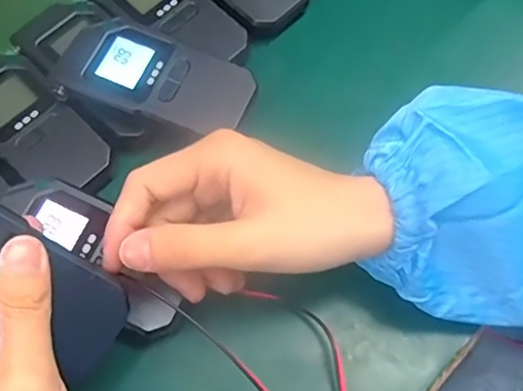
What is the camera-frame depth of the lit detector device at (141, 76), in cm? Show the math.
Edge pixels: (67, 48), (244, 112)
Real size across the view ≈ 11.4 cm
Size in pixels = sqrt((244 - 67)^2 + (112 - 48)^2) = 188 px
Focal length ≈ 590 px
Depth = focal length * real size / size in pixels = 590 * 11.4 / 188 = 35.8 cm
